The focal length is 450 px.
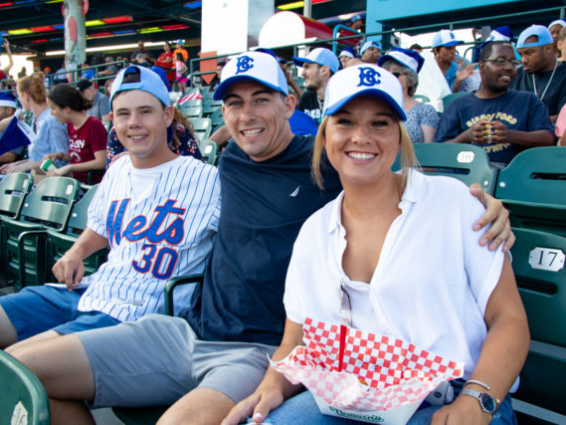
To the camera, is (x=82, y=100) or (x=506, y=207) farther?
(x=82, y=100)

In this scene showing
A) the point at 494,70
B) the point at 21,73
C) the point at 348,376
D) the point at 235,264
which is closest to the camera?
the point at 348,376

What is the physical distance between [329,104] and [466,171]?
1596 mm

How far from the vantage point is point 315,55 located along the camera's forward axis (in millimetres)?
4899

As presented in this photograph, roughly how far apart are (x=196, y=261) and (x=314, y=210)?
0.63m

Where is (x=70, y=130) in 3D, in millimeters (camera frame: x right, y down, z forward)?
(-2136, -819, 4617)

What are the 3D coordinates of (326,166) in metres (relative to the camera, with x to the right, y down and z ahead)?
(0.17, -0.17, 1.71)

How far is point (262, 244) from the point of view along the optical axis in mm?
1694

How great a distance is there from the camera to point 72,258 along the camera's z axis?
2136 millimetres

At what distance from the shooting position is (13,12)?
24397mm

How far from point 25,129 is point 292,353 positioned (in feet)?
19.3

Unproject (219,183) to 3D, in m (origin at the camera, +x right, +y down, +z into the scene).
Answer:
(-0.29, -0.13, 2.08)

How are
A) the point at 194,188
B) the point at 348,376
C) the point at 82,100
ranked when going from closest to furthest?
1. the point at 348,376
2. the point at 194,188
3. the point at 82,100

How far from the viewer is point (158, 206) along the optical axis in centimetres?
208

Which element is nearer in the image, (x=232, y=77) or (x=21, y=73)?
(x=232, y=77)

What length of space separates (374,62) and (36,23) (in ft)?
85.5

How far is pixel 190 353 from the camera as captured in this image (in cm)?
166

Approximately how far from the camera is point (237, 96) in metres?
1.89

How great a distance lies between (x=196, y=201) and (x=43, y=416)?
1307mm

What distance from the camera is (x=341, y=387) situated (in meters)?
1.04

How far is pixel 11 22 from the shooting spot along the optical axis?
25192mm

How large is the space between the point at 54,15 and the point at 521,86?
88.3 ft

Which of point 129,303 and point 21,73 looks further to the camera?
point 21,73
